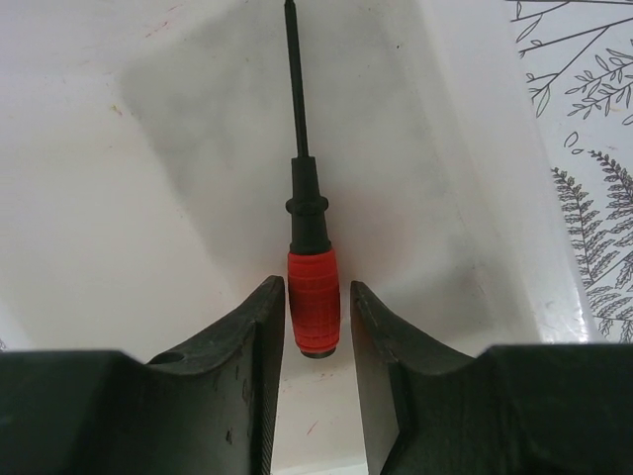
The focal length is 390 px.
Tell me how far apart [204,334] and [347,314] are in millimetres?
81

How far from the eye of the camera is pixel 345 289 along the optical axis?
0.511 feet

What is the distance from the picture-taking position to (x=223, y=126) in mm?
142

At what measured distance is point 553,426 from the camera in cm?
3.0

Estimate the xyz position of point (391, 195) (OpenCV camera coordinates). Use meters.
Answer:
(0.028, -0.015, 0.140)

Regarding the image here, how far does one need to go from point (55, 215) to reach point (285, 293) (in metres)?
0.11

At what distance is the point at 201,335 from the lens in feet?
0.29

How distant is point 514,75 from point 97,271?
186 mm

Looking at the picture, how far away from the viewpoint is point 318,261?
13.3cm

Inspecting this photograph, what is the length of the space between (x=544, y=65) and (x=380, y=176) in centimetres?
6.0

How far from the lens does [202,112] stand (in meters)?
0.14

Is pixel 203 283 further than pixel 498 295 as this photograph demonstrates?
Yes

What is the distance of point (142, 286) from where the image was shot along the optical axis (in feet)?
0.58

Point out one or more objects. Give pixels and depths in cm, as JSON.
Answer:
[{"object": "bin", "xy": [119, 198], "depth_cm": 16.2}, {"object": "screwdriver", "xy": [308, 213], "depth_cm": 13.0}]

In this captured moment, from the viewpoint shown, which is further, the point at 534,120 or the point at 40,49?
the point at 40,49

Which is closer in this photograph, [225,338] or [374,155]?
[225,338]

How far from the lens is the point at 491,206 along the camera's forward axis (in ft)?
0.44

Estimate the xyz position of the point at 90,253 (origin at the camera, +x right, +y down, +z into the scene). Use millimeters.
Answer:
(-101, 7, 176)
